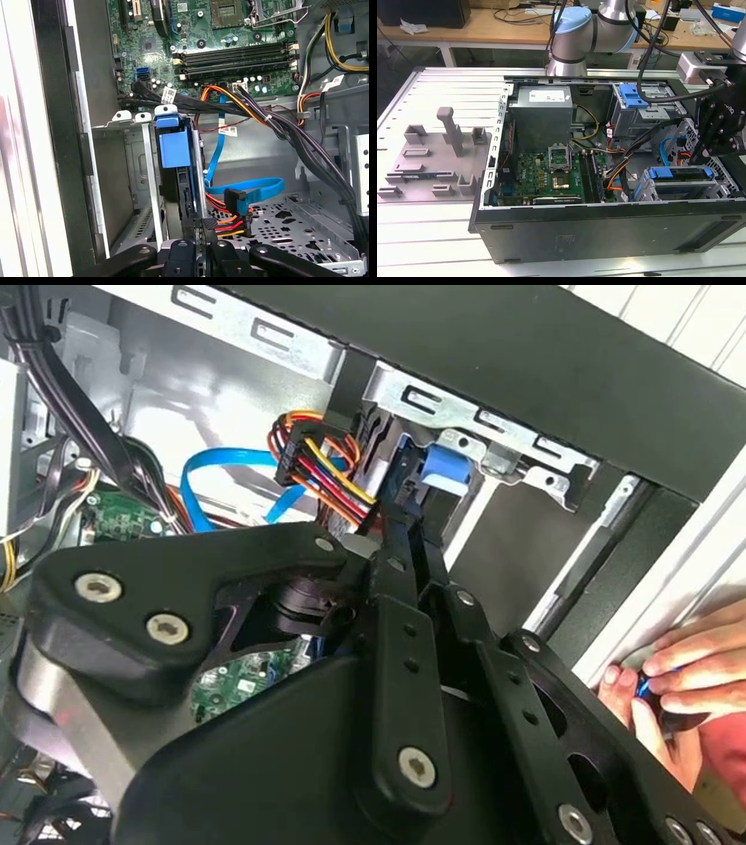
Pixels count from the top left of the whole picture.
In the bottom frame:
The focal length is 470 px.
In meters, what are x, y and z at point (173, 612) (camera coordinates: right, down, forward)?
(-0.030, 0.007, 0.071)

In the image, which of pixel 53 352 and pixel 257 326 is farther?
pixel 53 352

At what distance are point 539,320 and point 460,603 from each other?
3.26 inches

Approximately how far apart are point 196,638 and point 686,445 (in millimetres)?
159

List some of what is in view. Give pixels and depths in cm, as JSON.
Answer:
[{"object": "disk", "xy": [449, 472], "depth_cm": 16.4}]

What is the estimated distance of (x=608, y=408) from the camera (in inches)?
5.66

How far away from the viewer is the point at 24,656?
0.224ft

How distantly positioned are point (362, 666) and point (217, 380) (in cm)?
26.3

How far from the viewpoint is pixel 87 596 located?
0.066 metres

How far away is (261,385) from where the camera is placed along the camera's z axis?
0.294 metres

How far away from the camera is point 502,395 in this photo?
140 mm

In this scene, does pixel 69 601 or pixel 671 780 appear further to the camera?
pixel 671 780

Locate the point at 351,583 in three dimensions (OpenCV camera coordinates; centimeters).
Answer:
(-0.5, 0.4, 11.5)

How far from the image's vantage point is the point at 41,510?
240 mm

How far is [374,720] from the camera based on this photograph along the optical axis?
69 millimetres

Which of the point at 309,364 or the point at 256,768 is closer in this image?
the point at 256,768

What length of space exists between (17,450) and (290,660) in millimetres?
257

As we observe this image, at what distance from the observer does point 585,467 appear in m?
0.159
